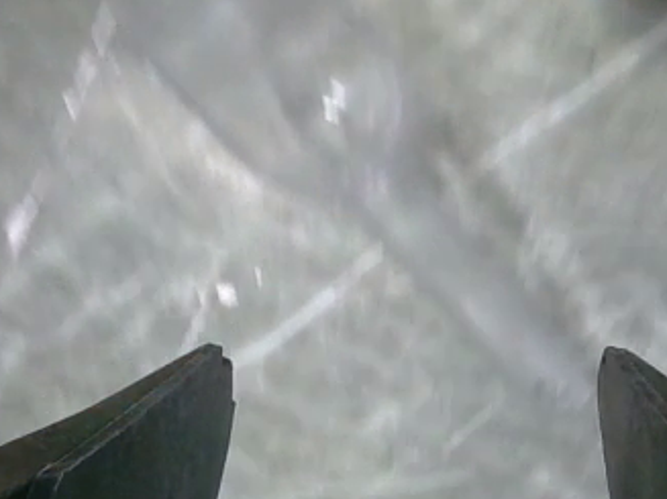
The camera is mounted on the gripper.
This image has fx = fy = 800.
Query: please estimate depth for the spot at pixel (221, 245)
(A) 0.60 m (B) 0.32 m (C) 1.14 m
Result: (B)
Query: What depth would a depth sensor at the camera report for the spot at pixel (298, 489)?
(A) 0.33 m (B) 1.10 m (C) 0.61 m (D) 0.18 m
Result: (A)
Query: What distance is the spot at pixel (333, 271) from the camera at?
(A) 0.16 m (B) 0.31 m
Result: (B)
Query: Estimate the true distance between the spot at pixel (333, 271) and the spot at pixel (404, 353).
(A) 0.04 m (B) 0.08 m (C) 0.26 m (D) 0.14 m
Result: (A)
